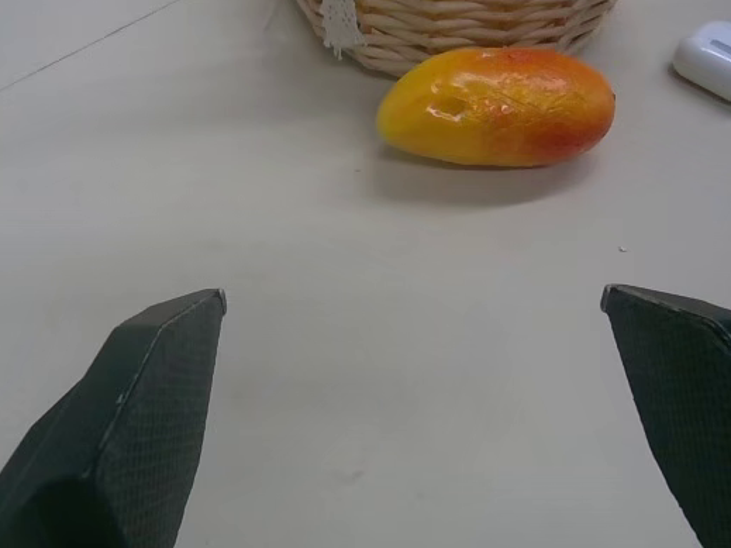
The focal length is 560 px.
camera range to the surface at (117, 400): 6.2cm.
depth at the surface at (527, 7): 26.3cm.
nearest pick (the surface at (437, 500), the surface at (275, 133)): The surface at (437, 500).
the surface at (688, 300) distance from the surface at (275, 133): 23.8cm.
